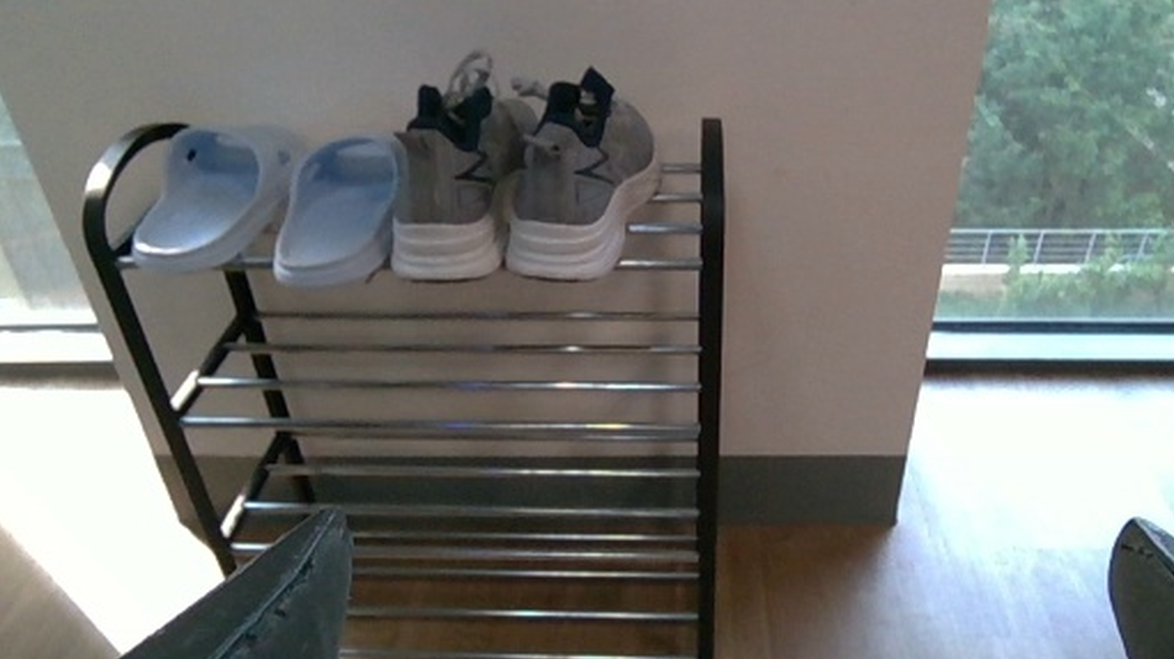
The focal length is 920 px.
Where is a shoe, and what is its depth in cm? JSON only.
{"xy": [593, 171], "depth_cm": 66.1}
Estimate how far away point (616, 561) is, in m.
1.072
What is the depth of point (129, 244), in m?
0.727
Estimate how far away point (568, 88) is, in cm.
65.1
